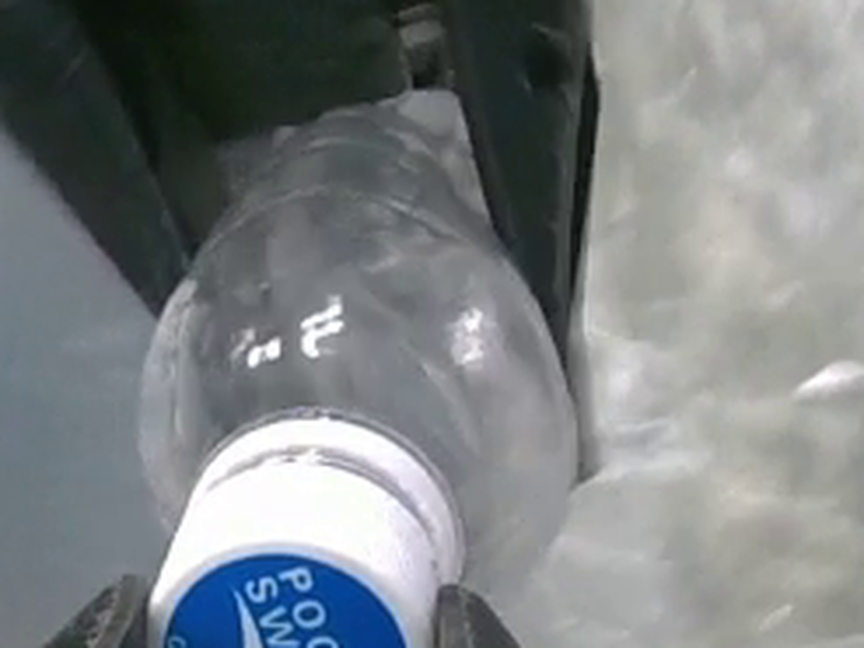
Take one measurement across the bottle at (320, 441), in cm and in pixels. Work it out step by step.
Physical size ≈ 6.2 cm
Opposite edges: (141, 451), (574, 428)
Size in the image = √((574 - 141)² + (451 - 428)²) = 434 px
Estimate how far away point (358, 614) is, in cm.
13.8
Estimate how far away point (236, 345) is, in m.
0.181
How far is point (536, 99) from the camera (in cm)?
20.5
